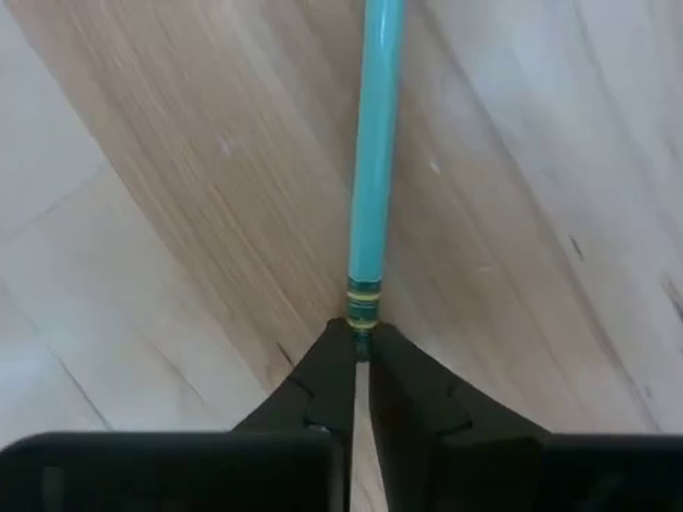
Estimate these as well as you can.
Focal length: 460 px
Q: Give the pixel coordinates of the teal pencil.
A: x=373, y=157
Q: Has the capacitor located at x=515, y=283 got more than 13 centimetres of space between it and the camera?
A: This image doesn't seem to have a capacitor in it.
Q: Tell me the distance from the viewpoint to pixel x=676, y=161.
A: The camera is separated from pixel x=676, y=161 by 8.8 centimetres.
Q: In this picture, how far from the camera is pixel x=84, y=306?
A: From the viewpoint of this photo, pixel x=84, y=306 is 10.0 centimetres away.
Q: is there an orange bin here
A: nope
